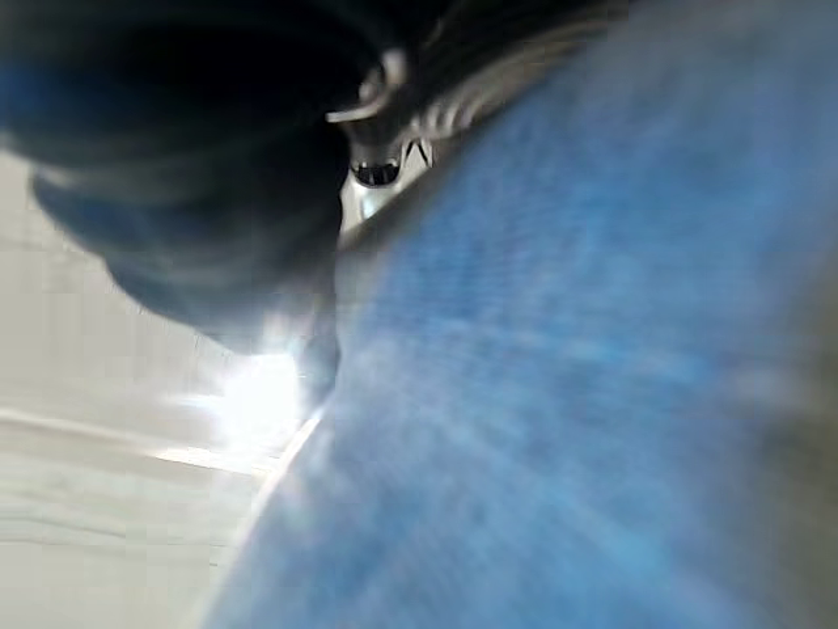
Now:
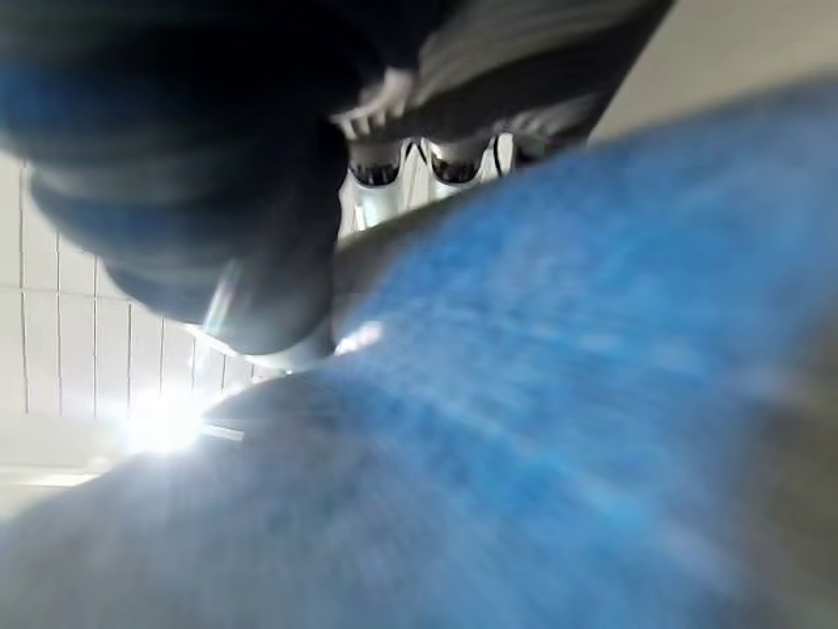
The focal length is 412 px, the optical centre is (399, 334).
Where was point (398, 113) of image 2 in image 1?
on the gripper
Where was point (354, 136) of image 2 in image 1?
on the gripper
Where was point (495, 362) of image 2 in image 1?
moved
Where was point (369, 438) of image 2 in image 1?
moved
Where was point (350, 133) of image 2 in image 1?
on the gripper
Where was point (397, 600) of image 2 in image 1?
out of view
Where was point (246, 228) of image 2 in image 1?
on the gripper
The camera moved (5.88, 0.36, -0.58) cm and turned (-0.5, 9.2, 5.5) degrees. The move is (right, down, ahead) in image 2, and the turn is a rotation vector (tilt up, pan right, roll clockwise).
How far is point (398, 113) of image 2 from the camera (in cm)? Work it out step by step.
Same point in image 1: it moves with the camera, so can't triangulate
Depth ≈ 9.5 cm
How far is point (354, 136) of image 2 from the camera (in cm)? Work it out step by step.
Same point in image 1: it moves with the camera, so can't triangulate
Depth ≈ 10.4 cm
